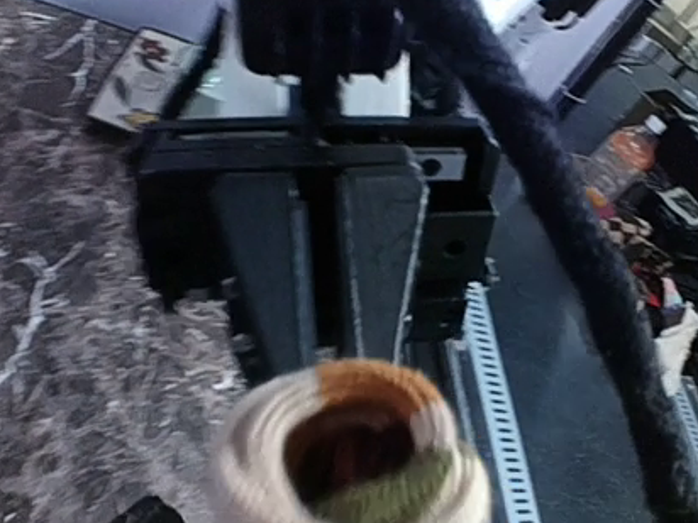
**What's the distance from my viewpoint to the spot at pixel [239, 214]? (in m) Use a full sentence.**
From the viewpoint of this photo, the spot at pixel [239, 214] is 0.13 meters away.

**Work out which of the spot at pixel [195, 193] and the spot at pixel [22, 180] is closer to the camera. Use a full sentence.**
Measured from the camera, the closer of the spot at pixel [195, 193] and the spot at pixel [22, 180] is the spot at pixel [195, 193].

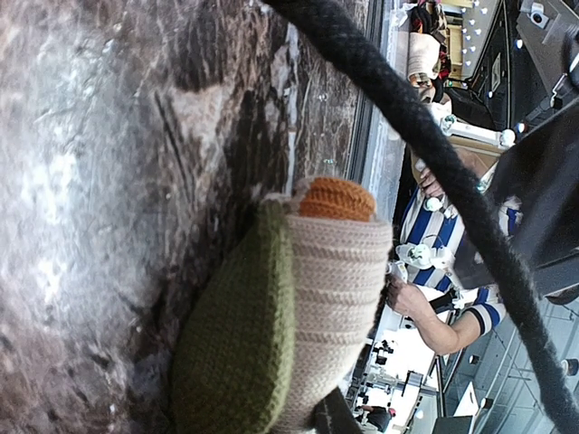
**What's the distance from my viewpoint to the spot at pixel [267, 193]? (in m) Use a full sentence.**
From the viewpoint of this photo, the spot at pixel [267, 193] is 0.09 meters away.

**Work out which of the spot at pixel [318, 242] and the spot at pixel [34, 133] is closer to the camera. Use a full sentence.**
Measured from the camera, the closer of the spot at pixel [318, 242] and the spot at pixel [34, 133] is the spot at pixel [34, 133].

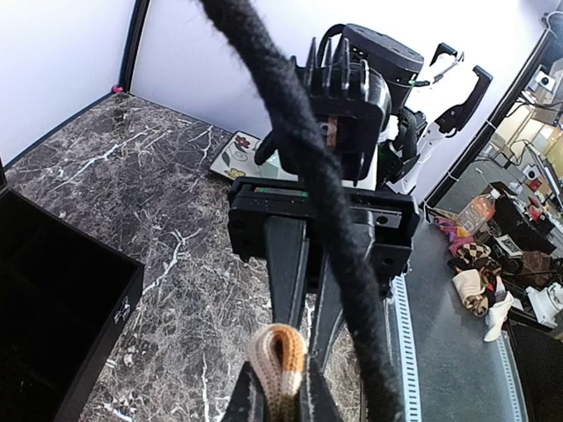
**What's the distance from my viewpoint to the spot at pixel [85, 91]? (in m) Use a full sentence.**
From the viewpoint of this photo, the spot at pixel [85, 91] is 0.62 meters away.

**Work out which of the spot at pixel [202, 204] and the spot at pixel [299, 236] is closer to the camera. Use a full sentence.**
Measured from the camera, the closer of the spot at pixel [202, 204] and the spot at pixel [299, 236] is the spot at pixel [299, 236].

